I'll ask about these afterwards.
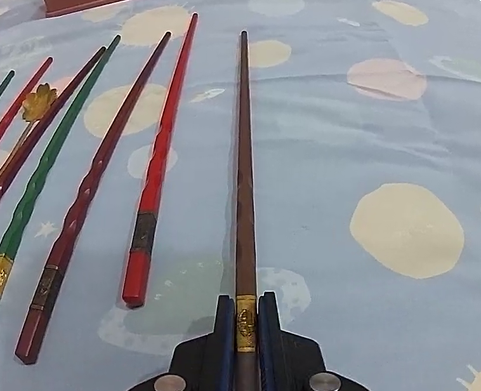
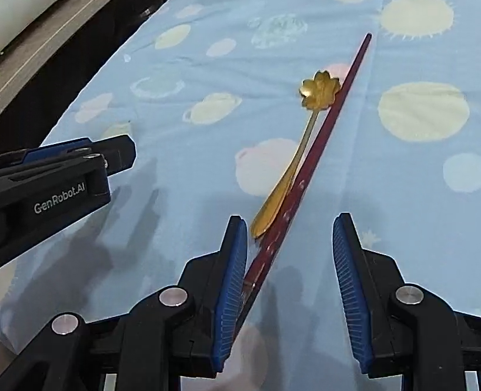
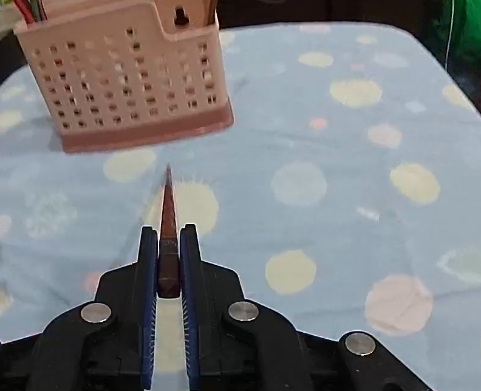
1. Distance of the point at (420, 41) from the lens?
Approx. 94.3 centimeters.
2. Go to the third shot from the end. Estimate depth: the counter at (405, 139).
Approx. 18.1 centimeters.
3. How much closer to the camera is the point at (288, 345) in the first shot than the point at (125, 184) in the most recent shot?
24.0 centimeters.
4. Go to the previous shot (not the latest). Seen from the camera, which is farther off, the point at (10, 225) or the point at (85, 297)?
The point at (85, 297).
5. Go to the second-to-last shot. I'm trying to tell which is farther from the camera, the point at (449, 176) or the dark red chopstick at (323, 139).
The dark red chopstick at (323, 139).
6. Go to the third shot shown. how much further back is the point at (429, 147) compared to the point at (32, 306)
Approx. 8.6 centimeters.
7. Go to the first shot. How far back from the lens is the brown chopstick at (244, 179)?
Approx. 16.9 centimeters.
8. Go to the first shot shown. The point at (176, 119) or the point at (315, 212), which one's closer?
The point at (315, 212).
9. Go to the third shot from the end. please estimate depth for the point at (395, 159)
Approx. 17.4 centimeters.
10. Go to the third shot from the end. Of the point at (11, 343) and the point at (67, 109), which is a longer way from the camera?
The point at (67, 109).
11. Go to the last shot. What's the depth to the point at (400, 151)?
Approx. 32.9 centimeters.
